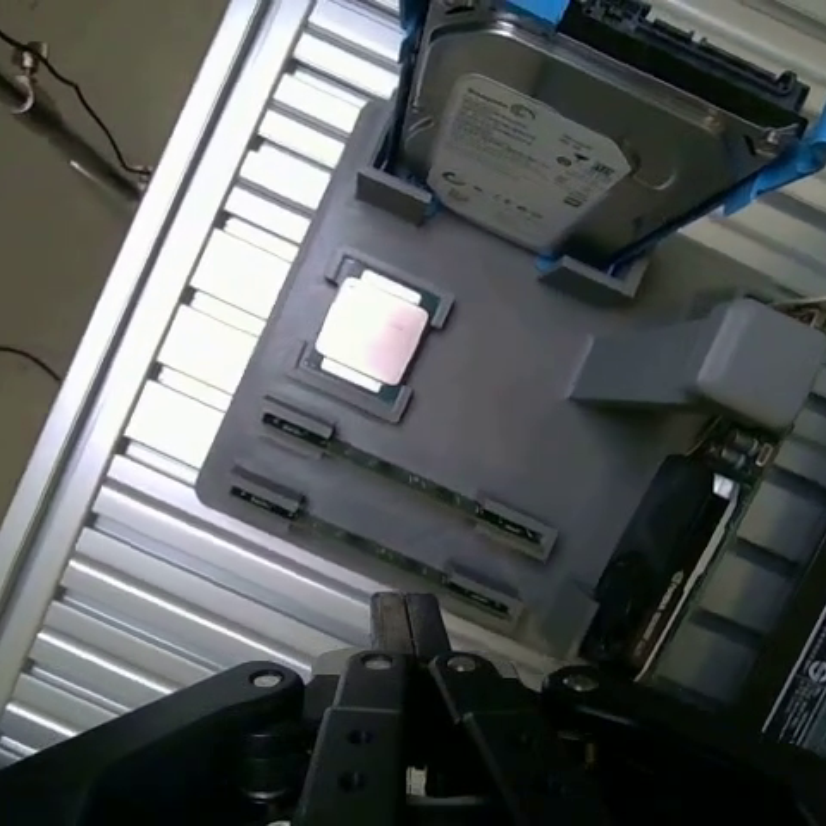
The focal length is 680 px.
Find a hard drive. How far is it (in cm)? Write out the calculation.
Pixel: (579, 136)
Edges: (411, 41), (727, 193)
Apparent span = sqrt((727 - 411)^2 + (193 - 41)^2) = 351 px
Real span ≈ 10.4 cm
Depth = focal length * real span / apparent span = 680 * 10.4 / 351 = 20.1 cm
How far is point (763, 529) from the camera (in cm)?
33.0
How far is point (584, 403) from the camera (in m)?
0.32
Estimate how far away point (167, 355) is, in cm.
32.8
